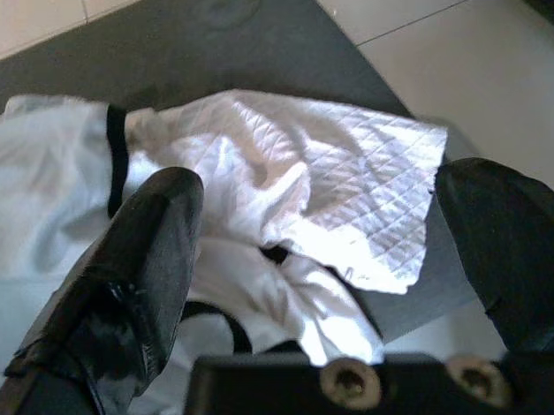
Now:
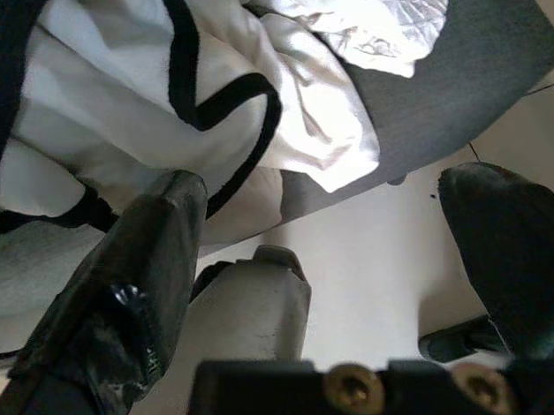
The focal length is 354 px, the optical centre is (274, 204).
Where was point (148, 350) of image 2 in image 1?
on the gripper
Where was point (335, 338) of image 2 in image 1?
out of view
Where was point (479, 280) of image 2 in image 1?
on the gripper
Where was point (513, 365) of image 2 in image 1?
on the gripper
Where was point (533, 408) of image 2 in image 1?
on the gripper
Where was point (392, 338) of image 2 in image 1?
out of view
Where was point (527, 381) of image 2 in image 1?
on the gripper
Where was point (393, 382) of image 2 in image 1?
on the gripper
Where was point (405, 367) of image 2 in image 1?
on the gripper
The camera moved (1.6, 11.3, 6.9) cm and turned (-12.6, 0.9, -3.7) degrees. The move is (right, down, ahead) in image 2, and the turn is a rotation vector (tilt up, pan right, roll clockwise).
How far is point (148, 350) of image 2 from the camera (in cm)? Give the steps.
Match in image 1: it moves with the camera, so can't triangulate
Estimated depth ~ 6.5 cm
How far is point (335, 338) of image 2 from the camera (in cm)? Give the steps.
Match in image 1: out of view, so can't triangulate
Estimated depth ~ 59.8 cm
